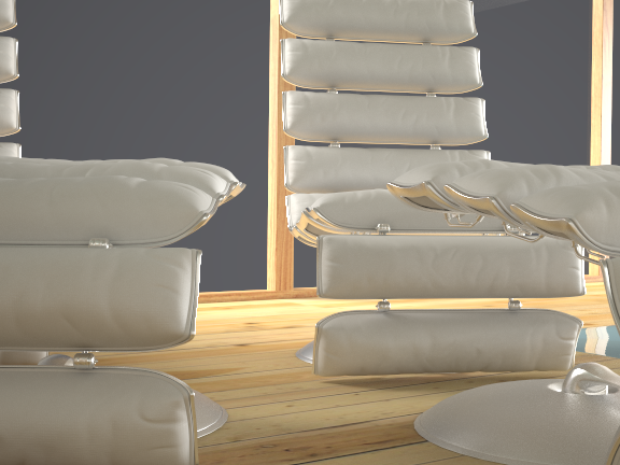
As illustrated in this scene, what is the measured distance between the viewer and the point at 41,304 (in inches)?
47.1

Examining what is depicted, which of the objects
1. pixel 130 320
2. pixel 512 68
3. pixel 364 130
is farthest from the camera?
pixel 512 68

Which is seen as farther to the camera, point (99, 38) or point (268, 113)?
point (268, 113)

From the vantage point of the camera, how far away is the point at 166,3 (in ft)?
11.3

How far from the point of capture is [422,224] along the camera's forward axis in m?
1.98

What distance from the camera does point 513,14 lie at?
4382 mm

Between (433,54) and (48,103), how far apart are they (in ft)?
4.45

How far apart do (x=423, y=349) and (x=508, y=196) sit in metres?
0.67

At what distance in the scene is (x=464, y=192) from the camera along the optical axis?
136 centimetres

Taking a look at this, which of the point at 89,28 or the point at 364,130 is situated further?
the point at 89,28

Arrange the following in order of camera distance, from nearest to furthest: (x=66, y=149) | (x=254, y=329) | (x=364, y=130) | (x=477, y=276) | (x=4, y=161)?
(x=4, y=161) → (x=477, y=276) → (x=364, y=130) → (x=254, y=329) → (x=66, y=149)

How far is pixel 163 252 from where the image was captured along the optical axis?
1232 millimetres

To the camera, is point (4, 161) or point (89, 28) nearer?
point (4, 161)

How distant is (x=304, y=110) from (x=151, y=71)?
3.56 ft

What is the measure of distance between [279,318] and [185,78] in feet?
3.28

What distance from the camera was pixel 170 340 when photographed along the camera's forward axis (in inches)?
47.9

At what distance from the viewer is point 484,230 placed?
1999 mm

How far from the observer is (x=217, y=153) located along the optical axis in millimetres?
3579

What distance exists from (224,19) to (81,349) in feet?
8.25

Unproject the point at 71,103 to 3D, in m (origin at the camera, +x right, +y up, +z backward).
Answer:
(-0.80, 0.43, -3.28)

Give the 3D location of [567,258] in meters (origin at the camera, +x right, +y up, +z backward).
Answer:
(0.53, -0.05, -1.93)

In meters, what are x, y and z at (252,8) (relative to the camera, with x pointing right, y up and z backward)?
(-0.22, 0.85, -3.64)

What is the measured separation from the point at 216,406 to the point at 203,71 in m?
2.10
